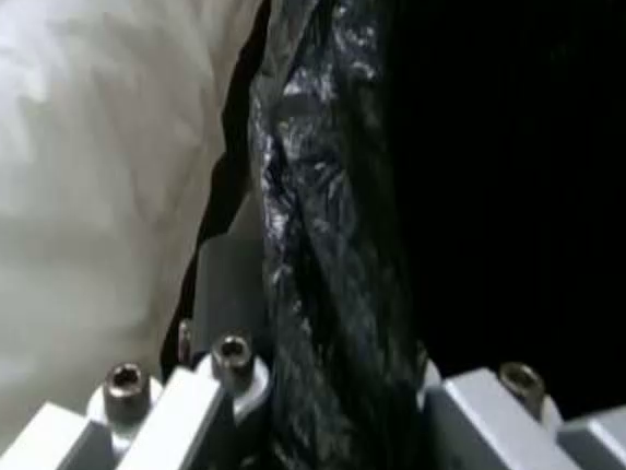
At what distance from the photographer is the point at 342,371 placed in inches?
3.76

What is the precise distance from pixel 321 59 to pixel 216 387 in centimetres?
5.3

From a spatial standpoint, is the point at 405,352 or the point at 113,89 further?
the point at 113,89

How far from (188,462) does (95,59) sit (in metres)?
0.425

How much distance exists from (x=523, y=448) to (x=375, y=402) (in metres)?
0.023

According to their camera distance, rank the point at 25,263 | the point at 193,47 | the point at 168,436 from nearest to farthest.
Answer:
the point at 168,436
the point at 25,263
the point at 193,47

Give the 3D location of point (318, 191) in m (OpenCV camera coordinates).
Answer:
(0.001, -0.006, 0.100)

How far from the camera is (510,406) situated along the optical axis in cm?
8.7

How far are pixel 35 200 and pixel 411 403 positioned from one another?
1.044ft

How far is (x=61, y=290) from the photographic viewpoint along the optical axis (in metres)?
0.338

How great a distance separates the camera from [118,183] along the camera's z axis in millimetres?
420

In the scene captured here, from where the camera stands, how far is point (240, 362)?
0.319 feet

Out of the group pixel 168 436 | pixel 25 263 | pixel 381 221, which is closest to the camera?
pixel 168 436

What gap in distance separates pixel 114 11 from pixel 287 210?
18.05 inches

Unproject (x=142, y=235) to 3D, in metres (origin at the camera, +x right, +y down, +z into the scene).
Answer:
(-0.145, 0.000, 0.438)

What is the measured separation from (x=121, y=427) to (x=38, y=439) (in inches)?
0.61

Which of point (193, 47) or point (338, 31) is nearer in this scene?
point (338, 31)

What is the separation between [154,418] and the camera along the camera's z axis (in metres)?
0.081

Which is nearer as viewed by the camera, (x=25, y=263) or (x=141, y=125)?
(x=25, y=263)

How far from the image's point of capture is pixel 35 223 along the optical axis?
1.084ft

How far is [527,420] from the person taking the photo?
3.34 inches

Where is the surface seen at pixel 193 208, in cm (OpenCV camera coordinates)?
(-13.1, -2.2, 57.5)

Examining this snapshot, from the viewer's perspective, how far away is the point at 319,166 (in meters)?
0.101
